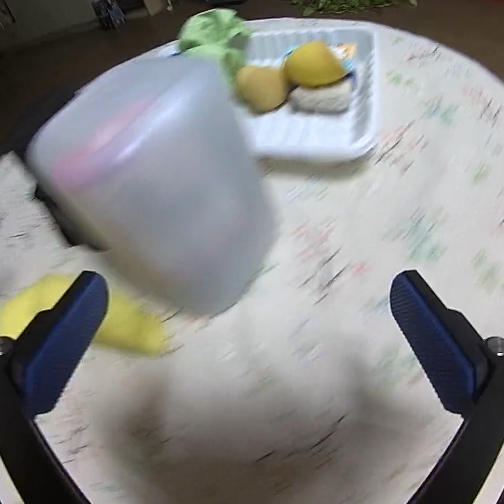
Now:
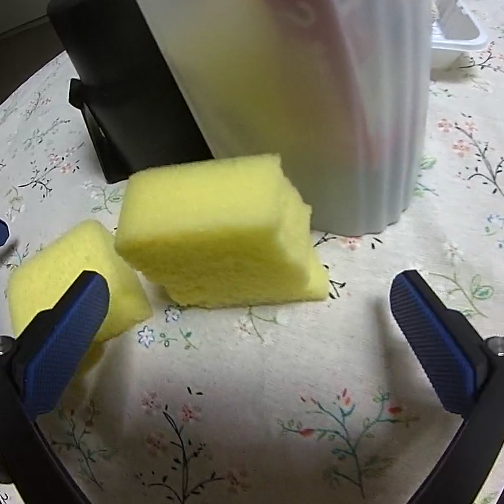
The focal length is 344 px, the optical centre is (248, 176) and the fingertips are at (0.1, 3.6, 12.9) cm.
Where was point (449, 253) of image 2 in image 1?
[248, 349]
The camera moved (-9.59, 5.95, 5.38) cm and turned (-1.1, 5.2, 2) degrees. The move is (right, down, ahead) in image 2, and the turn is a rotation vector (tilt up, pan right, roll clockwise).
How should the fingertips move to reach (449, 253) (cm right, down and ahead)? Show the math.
In image 1: (248, 349)
Lens distortion: too large to triangulate
Depth ≈ 12.7 cm
Right of the camera ≈ 8.6 cm
Down from the camera ≈ 3.3 cm
From the fingertips = (right, down, depth) − fingertips = (8.6, 3.3, 12.7) − (0.1, 3.6, 12.9) = (8.5, -0.3, -0.2) cm
Between the fingers? no
